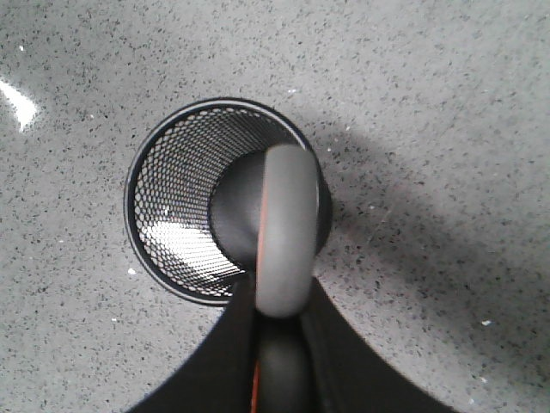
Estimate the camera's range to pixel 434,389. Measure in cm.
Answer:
24.5 cm
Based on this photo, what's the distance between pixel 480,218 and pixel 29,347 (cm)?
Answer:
31.0 cm
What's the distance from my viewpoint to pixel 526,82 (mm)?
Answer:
253 mm
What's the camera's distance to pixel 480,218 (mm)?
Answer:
250 mm
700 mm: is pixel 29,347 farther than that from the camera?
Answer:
no
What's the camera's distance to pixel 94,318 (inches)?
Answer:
11.4 in
